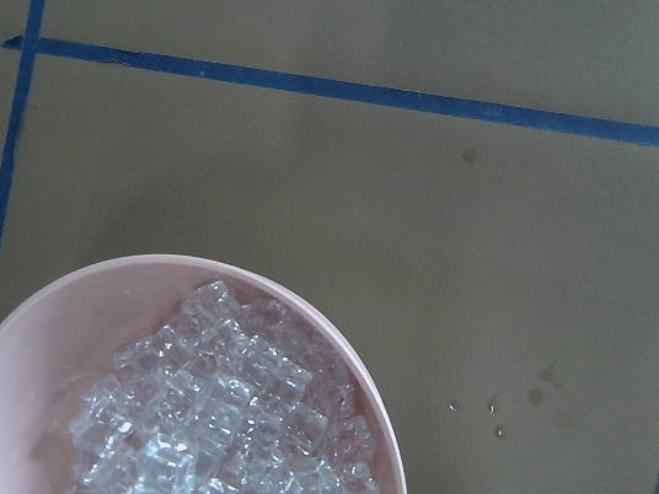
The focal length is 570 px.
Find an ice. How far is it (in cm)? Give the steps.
Pixel: (229, 401)
Opposite edges: (92, 387), (353, 387)
Size in the image = 353 − 92 = 261 px
True size ≈ 13.8 cm
Distance = focal length × true size / size in the image = 570 × 13.8 / 261 = 30.1 cm
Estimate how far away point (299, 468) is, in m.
0.275
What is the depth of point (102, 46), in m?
0.343
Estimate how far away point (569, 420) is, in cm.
30.2
